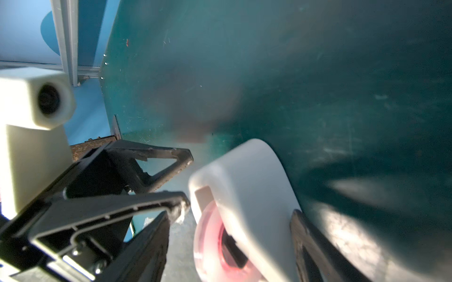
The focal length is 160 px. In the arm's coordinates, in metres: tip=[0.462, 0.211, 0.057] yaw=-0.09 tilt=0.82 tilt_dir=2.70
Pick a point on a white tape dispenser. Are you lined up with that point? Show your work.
White tape dispenser: at (246, 186)
Where the gripper would land, going straight down: (226, 226)
Offset right in the image ~ 0.007 m
Offset up in the image ~ 0.024 m
Image right, in the arm's axes = (cos(yaw), sin(yaw)) = (cos(-0.09), sin(-0.09)) = (0.996, -0.090)
Image up, in the arm's axes = (-sin(yaw), cos(yaw)) = (0.090, 0.996)
Move = offset right * image right + offset up * image up = 0.007 * (0.996, -0.090) + 0.024 * (0.090, 0.996) = (0.009, 0.023) m
Goal = tip + move = (0.462, 0.211) + (0.009, 0.023) = (0.471, 0.234) m
Length of the move = sqrt(0.009**2 + 0.023**2) = 0.025 m
Lined up (within 0.02 m)? 0.025 >= 0.02, so no
